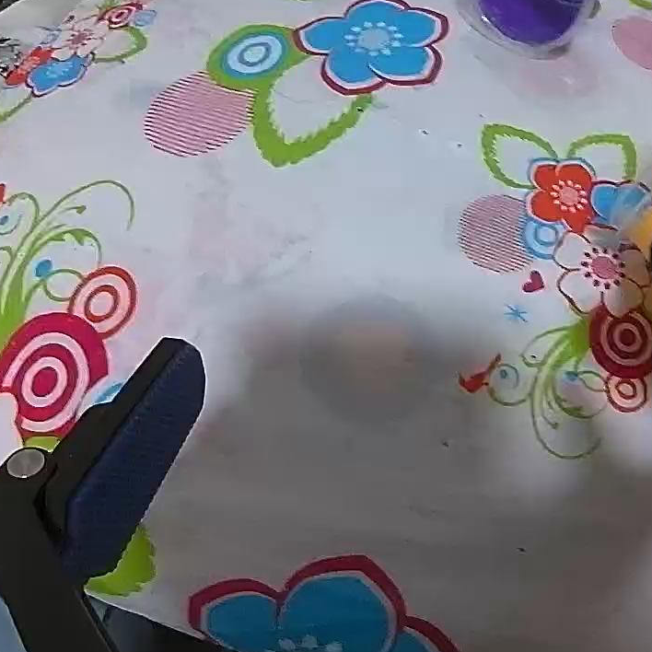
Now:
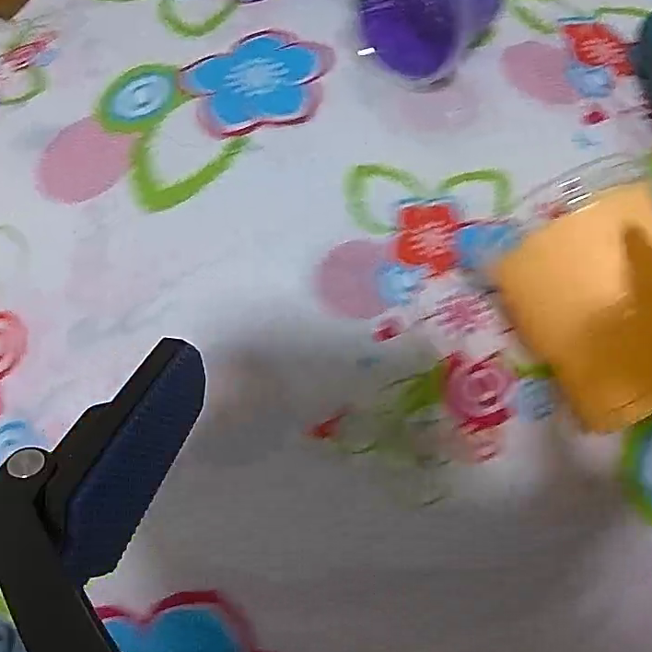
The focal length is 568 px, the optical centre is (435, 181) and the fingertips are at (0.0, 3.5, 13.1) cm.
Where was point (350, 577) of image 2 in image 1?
[505, 534]
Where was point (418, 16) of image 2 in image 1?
out of view
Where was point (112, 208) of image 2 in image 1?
[232, 162]
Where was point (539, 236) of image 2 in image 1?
out of view
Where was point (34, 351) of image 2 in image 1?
[149, 308]
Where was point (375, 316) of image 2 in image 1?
[519, 269]
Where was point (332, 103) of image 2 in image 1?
[454, 66]
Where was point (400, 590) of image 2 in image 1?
[555, 546]
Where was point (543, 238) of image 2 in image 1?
out of view
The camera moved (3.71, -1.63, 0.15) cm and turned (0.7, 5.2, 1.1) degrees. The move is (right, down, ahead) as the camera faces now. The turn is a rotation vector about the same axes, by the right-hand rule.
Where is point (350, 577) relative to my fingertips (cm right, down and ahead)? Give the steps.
Same point in image 1: (505, 534)
Lens distortion: too large to triangulate
Depth by eye ≈ 14.8 cm
Right of the camera ≈ -2.7 cm
Down from the camera ≈ 12.7 cm
Offset = (right, down, depth) − fingertips = (-2.7, 12.7, 14.8) − (0.0, 3.5, 13.1) = (-2.7, 9.2, 1.7) cm
Would the fingertips close on that exact spot? no
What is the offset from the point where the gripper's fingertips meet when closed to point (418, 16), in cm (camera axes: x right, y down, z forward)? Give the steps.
Same point in image 1: out of view, so can't triangulate
Depth by eye ≈ 33.8 cm
Right of the camera ≈ -1.0 cm
Down from the camera ≈ -10.1 cm
Offset = (right, down, depth) − fingertips = (-1.0, -10.1, 33.8) − (0.0, 3.5, 13.1) = (-1.0, -13.6, 20.7) cm
Would the fingertips close on that exact spot? no
